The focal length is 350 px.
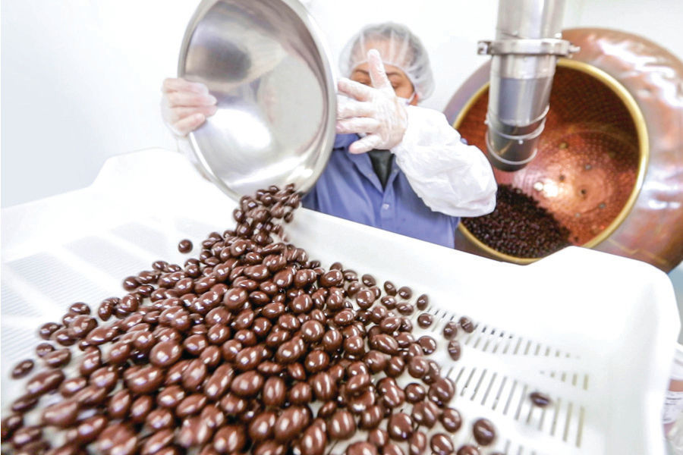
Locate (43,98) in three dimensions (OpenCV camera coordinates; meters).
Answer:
(-1.19, -0.51, 1.39)

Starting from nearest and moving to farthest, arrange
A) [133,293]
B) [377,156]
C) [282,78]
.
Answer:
[133,293] < [282,78] < [377,156]

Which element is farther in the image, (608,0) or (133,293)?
(608,0)

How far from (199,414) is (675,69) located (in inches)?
60.5

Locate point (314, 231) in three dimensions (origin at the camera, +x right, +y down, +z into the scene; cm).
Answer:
(-7, 1, 86)

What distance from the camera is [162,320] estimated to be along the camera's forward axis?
1.87 feet

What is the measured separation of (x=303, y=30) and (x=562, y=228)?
1272 millimetres

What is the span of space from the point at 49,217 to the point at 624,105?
181cm

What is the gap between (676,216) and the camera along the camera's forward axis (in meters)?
1.07

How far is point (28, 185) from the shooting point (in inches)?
54.4

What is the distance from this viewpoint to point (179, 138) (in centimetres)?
108

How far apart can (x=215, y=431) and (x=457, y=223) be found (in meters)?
1.05

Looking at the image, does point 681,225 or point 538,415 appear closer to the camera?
point 538,415

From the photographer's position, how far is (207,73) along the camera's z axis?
100cm

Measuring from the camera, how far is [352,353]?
56 cm

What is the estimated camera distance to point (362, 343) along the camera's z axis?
1.85 ft

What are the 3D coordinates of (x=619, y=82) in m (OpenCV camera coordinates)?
(0.89, -0.47, 1.11)

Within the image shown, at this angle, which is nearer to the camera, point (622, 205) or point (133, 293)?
point (133, 293)

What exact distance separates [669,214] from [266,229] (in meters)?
1.21

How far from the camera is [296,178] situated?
954 mm

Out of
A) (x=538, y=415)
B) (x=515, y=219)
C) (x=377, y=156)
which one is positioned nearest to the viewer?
(x=538, y=415)

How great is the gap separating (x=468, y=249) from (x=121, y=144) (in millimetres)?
1728

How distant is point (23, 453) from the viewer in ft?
1.34
